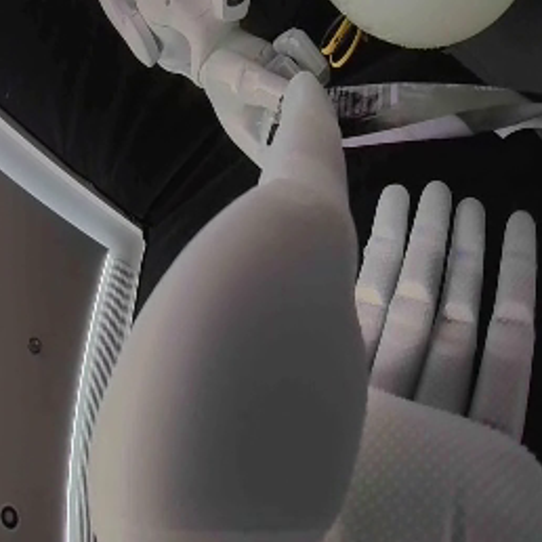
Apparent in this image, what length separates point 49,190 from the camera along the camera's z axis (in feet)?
4.130

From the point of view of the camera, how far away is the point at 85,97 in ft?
3.717

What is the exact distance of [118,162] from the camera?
1.421m

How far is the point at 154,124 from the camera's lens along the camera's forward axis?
50.67 inches

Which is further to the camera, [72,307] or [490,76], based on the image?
[72,307]

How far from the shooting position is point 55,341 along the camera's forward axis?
3.779ft

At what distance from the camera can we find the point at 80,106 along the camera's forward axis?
1.159 m

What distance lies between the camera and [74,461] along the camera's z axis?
3.399ft

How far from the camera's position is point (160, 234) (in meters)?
1.588

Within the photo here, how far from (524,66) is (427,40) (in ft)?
0.563

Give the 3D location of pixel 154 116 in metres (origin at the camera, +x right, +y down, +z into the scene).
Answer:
(-0.581, -0.590, 1.255)

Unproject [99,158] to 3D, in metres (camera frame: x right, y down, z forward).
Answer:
(-0.959, -0.477, 1.385)

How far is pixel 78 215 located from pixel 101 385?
0.734 m

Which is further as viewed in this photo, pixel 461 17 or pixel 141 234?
pixel 141 234

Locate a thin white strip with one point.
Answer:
(425, 108)

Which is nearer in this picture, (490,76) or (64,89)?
(490,76)

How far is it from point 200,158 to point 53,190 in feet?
2.731

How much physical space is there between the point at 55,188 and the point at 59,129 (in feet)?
0.825
